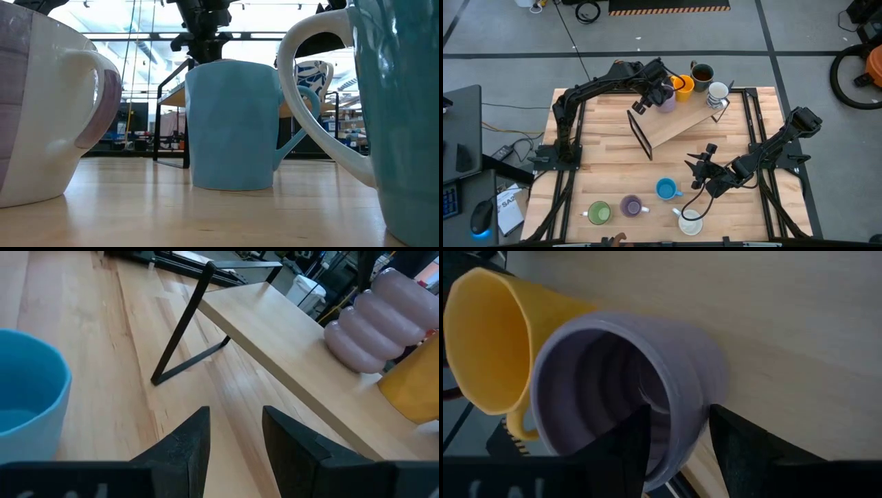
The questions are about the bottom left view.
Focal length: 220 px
1. Along the line the hand is pointing, how far ahead of the fingertips does the blue mug near (28, 388) lie? No need to be exact.
8 centimeters
2. does the gripper need to shift right to line up with the blue mug near (28, 388)
Reply YES or NO.
NO
